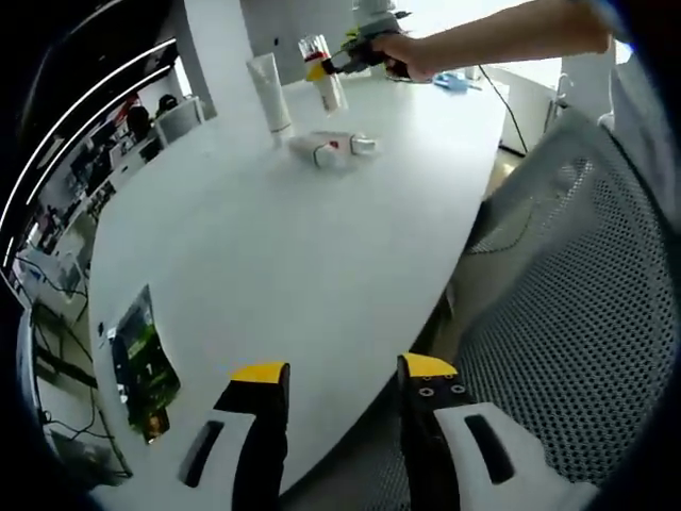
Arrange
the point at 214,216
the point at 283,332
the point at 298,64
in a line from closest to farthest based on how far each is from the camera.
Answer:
1. the point at 283,332
2. the point at 214,216
3. the point at 298,64

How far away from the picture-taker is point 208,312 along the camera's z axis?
18.4cm

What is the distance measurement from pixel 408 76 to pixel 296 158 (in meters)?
0.223

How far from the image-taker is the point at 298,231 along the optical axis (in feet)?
0.761

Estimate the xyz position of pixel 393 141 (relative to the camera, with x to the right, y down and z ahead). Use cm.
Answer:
(8.1, -19.3, 34.1)

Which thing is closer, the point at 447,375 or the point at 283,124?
the point at 447,375

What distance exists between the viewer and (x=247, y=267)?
0.211 m

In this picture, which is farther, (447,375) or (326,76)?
(326,76)

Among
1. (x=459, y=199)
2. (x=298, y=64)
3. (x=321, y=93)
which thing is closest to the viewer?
(x=459, y=199)

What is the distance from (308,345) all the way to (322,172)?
0.228 metres

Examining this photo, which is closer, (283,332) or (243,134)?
(283,332)

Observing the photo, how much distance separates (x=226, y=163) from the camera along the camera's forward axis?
1.250 ft

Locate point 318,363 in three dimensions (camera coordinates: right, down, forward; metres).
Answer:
(-0.019, 0.078, 0.150)

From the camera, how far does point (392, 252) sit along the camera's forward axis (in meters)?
0.201

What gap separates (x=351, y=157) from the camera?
31.6cm

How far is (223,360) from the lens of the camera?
15.4cm

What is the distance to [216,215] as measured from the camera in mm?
274

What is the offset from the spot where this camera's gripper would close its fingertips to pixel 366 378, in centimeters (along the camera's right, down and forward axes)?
(1.7, 3.4, 1.5)

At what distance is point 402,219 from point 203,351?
0.231 metres

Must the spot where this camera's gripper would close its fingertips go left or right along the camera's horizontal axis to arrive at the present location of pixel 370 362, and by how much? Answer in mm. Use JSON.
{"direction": "right", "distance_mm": 21}

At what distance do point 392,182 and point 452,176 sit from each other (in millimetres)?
88

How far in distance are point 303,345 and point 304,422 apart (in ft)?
0.195

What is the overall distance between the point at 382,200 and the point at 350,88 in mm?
693

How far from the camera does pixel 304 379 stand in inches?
5.62

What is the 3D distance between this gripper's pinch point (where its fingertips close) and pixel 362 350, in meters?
0.036

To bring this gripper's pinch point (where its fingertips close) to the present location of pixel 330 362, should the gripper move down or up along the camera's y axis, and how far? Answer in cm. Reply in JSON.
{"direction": "down", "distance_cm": 2.6}

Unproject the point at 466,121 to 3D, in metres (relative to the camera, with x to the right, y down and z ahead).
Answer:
(0.280, -0.307, 0.397)
